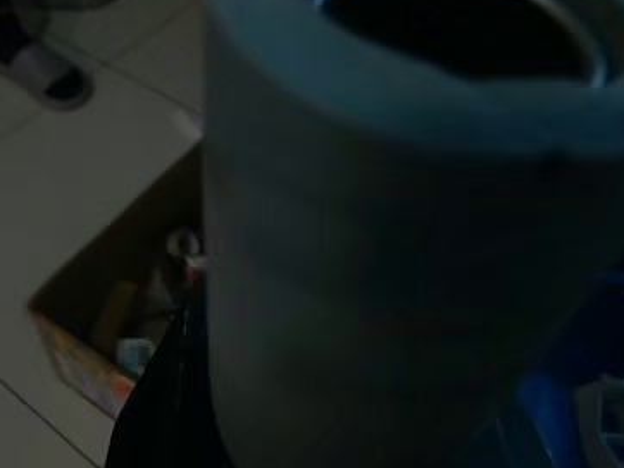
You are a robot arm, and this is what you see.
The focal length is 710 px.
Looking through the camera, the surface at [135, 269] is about 98.4 centimeters away.
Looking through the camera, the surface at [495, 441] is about 7.3 centimeters away.
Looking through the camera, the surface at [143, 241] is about 97.6 centimeters away.
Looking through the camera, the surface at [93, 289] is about 92.6 centimeters away.
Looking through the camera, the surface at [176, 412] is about 7.0 centimeters away.
